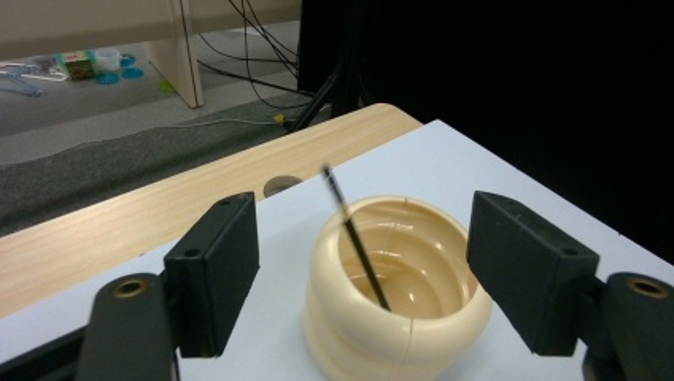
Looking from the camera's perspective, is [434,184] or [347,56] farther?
[347,56]

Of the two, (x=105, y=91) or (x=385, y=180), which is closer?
(x=385, y=180)

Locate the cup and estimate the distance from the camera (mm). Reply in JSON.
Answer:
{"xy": [398, 326], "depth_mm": 159}

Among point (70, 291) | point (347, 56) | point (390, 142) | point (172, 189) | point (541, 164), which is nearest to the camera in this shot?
point (70, 291)

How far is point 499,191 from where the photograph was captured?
0.392 m

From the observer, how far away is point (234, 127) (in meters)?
1.563

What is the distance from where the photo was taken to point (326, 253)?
0.603ft

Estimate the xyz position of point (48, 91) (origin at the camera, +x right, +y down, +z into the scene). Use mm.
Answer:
(-1343, -464, 1592)

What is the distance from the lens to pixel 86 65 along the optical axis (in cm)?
168.3

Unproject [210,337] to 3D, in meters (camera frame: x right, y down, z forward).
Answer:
(-0.026, 0.030, 0.070)

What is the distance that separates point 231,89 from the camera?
5.883 ft

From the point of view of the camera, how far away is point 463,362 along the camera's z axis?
249 millimetres

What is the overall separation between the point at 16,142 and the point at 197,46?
1.084 m

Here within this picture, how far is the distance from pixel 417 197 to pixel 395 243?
13.9 cm

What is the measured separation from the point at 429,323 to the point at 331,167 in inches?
10.91

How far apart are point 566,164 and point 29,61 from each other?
7.842 ft

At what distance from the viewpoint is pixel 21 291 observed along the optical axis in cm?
26.1

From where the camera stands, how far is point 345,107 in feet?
4.656
